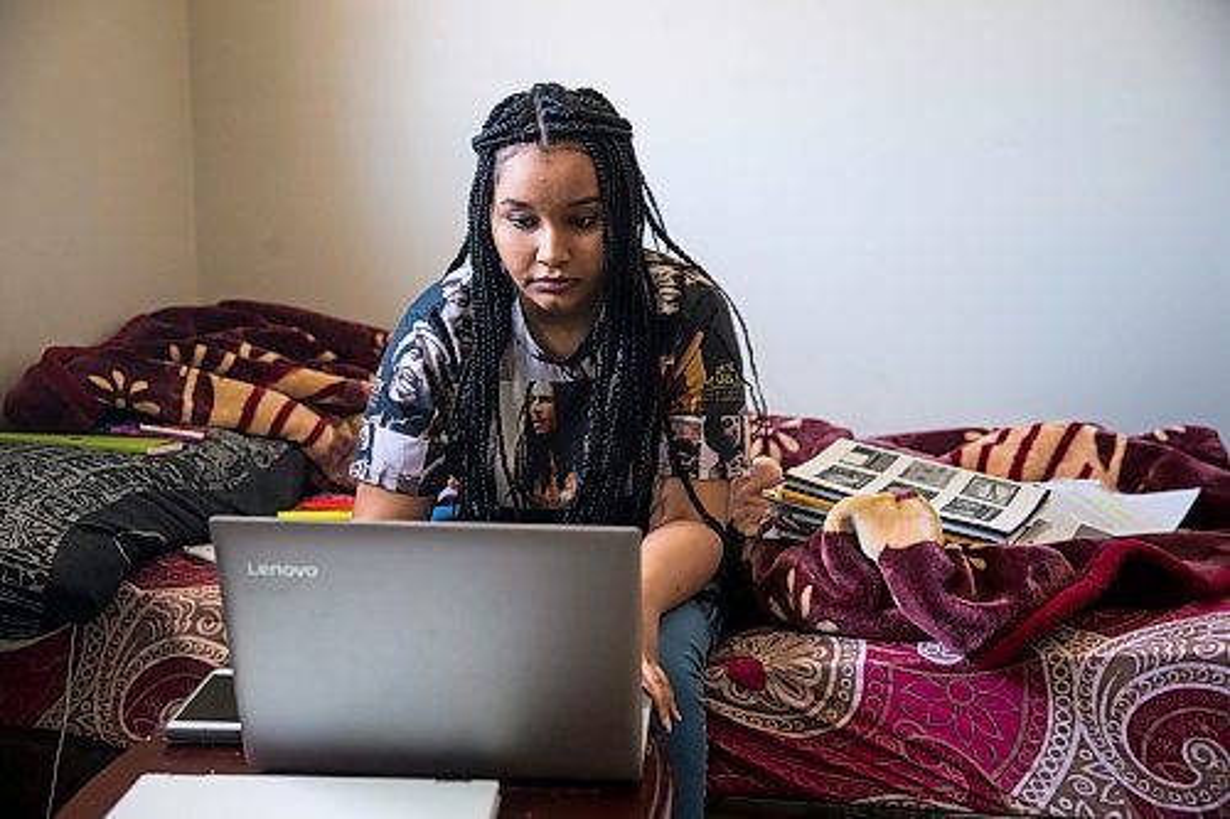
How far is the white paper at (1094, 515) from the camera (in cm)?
177.6
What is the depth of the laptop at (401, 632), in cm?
97.1
